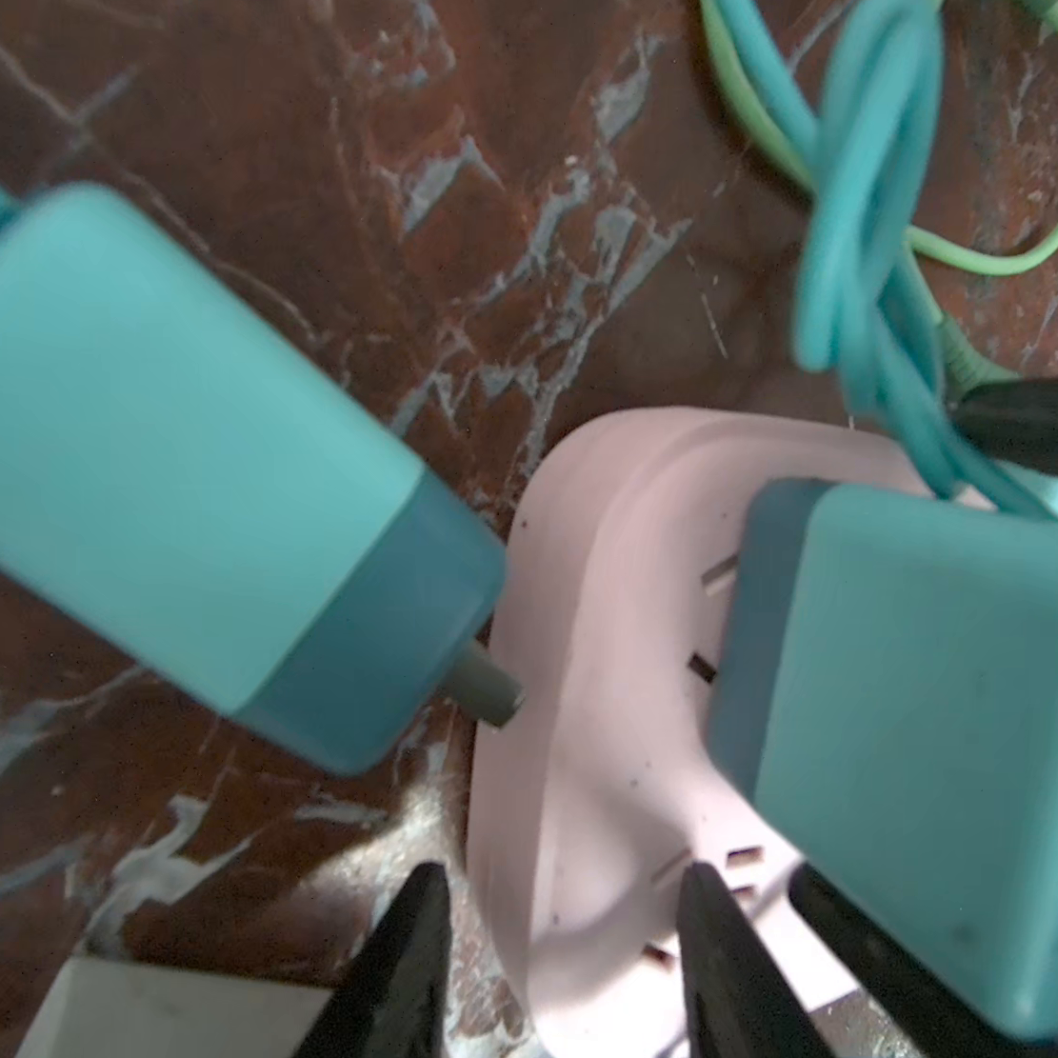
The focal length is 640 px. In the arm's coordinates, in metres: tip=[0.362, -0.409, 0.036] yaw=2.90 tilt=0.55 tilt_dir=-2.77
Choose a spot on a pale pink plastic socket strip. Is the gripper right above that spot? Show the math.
Pale pink plastic socket strip: at (602, 802)
Spot straight below the gripper: (558, 906)
Offset right in the picture ≈ 0.004 m
Offset up in the picture ≈ 0.017 m
Picture right, in the arm's axes = (cos(yaw), sin(yaw)) = (cos(2.90), sin(2.90)) = (-0.971, 0.239)
Picture up, in the arm's axes = (-sin(yaw), cos(yaw)) = (-0.239, -0.971)
Move = offset right * picture right + offset up * picture up = 0.004 * (-0.971, 0.239) + 0.017 * (-0.239, -0.971) = (-0.008, -0.016) m
Target = tip + move = (0.362, -0.409) + (-0.008, -0.016) = (0.354, -0.425) m
Length of the move = sqrt((-0.008)^2 + (-0.016)^2) = 0.018 m
Lined up (within 0.02 m)? 0.018 < 0.02, so yes
